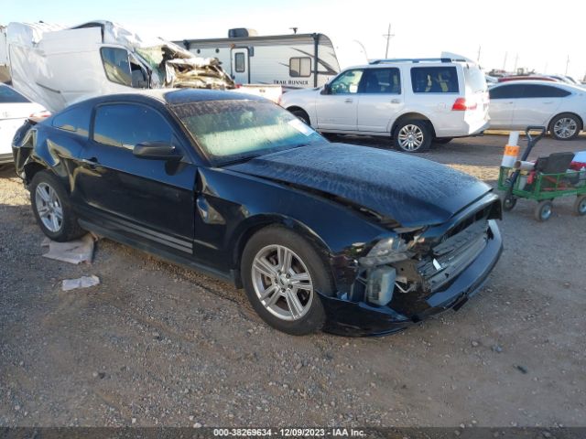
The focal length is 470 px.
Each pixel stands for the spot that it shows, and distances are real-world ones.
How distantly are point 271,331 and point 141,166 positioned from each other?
5.40 ft

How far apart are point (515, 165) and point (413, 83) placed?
4.71m

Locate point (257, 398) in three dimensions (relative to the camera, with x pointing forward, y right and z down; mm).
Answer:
(2574, -195, 988)

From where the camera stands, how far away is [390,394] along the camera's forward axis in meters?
2.60

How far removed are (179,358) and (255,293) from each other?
25.4 inches

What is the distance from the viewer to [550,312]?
3.40 m

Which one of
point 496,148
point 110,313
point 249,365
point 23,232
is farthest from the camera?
point 496,148

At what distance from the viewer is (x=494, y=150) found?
10742 mm

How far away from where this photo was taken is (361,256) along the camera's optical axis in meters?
2.70

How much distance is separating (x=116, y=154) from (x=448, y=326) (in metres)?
2.92

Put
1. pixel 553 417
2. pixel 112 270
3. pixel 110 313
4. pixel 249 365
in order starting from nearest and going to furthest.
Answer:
pixel 553 417 < pixel 249 365 < pixel 110 313 < pixel 112 270

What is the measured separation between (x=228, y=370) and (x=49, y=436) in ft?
3.17

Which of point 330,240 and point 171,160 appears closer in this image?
point 330,240

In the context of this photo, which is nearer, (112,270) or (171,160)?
(171,160)

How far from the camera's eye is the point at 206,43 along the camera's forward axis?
16.4 m

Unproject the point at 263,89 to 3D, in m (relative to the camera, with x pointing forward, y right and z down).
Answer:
(12.16, -0.78, -3.40)

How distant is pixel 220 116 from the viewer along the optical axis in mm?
3842

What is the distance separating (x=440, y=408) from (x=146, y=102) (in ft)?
10.1

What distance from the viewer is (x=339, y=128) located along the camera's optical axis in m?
10.7

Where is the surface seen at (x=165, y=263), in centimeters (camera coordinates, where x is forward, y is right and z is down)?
(427, -117, 41)

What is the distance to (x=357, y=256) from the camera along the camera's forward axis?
106 inches

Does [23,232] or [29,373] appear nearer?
[29,373]

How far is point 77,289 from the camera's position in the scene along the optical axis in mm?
3781
